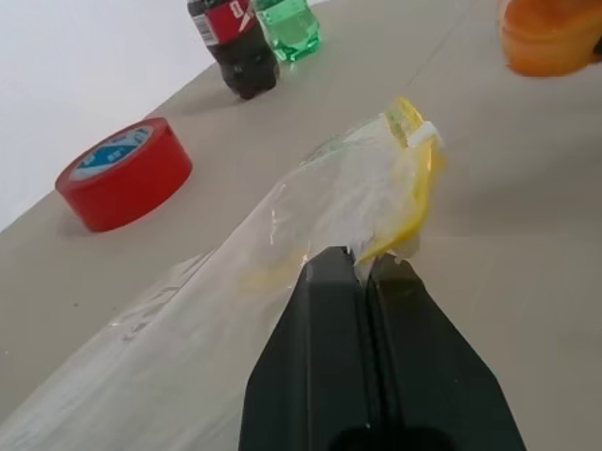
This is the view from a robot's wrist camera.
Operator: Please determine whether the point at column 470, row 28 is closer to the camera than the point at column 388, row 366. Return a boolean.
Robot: false
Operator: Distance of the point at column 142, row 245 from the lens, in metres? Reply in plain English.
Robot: That's 0.39 meters.
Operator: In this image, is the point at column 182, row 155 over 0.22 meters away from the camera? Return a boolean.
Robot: true
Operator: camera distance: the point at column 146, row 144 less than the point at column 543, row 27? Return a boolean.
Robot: false
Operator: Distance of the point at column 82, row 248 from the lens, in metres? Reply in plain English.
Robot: Close to 0.44 meters.
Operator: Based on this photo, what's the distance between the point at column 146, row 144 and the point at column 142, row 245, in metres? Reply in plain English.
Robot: Roughly 0.09 meters.
